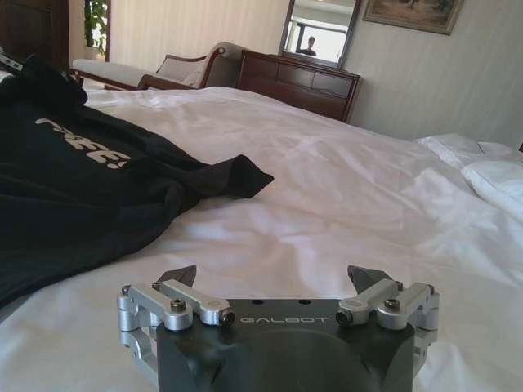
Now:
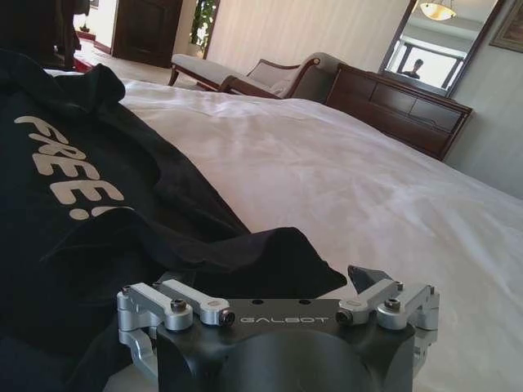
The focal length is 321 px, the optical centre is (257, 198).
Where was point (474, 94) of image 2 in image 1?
[359, 63]
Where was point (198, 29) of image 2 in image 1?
[92, 31]
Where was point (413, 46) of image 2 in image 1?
[305, 26]
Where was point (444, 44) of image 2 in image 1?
[330, 20]
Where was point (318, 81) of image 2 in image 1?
[226, 69]
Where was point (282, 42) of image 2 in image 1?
[184, 35]
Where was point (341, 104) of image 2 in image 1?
[252, 87]
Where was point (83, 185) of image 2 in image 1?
[104, 153]
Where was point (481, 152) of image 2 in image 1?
[374, 111]
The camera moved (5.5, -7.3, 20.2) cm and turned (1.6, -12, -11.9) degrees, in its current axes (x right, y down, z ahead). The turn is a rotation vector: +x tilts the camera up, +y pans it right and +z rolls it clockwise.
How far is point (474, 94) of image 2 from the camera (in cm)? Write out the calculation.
Same point in image 1: (359, 63)
Lens distortion: small
With the camera's turn undone = (359, 63) rotated by (-1.6, 12, 11.9) degrees = (466, 93)
Parallax in x = 466 − 474 = -8 px, too small to triangulate
Depth ≈ 273.5 cm
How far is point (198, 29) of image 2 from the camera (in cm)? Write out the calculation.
Same point in image 1: (92, 31)
Lens distortion: small
With the camera's turn undone = (92, 31) rotated by (-1.6, 12, 11.9) degrees = (204, 32)
Parallax in x = 204 − 198 = 6 px, too small to triangulate
Depth ≈ 485.2 cm
